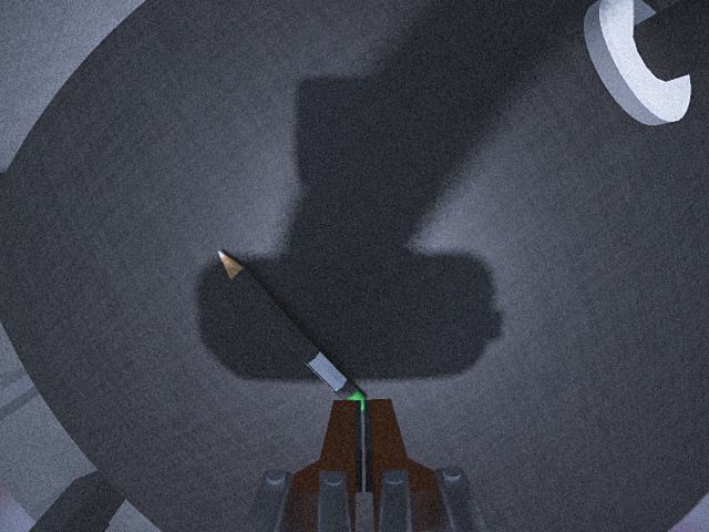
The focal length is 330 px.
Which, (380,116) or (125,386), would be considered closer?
(380,116)

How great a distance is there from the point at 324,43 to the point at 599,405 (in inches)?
10.79

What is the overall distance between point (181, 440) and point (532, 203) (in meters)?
0.248

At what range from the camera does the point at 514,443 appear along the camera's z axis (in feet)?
0.551

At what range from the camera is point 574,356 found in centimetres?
15.7

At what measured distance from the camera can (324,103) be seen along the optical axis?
136 mm

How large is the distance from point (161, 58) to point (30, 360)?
252 millimetres

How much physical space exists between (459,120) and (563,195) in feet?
0.220

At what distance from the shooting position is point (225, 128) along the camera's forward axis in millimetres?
138

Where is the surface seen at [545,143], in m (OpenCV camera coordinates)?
(0.097, -0.062, 0.138)

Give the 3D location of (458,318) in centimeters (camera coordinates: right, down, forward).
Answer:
(5.1, 2.6, 15.3)

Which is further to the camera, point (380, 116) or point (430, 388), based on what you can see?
point (430, 388)

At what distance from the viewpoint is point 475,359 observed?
0.157 metres

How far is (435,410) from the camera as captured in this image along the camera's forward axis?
16.2cm

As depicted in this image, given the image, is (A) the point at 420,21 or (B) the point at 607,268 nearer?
(A) the point at 420,21

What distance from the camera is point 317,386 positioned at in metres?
0.160

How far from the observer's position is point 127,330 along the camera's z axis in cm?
15.7
